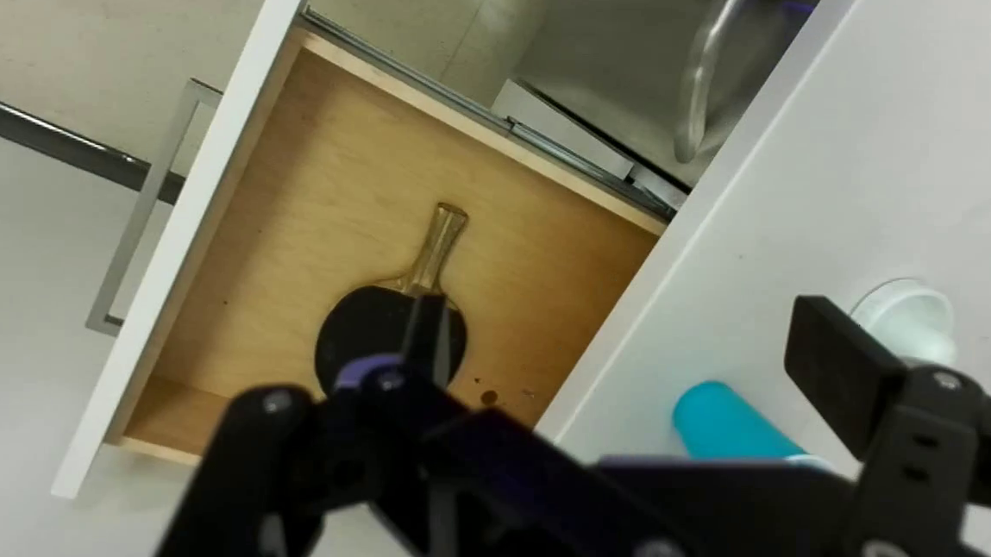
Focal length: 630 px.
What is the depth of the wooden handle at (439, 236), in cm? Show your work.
Physical size ≈ 9.8 cm
Edge pixels: (418, 294), (452, 205)
Apparent size = √((452 − 418)² + (294 − 205)²) = 95 px
Distance = focal length × physical size ÷ apparent size = 630 × 9.8 ÷ 95 = 65.0 cm
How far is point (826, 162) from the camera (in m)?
0.504
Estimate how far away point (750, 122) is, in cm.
50.1
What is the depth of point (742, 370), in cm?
57.2
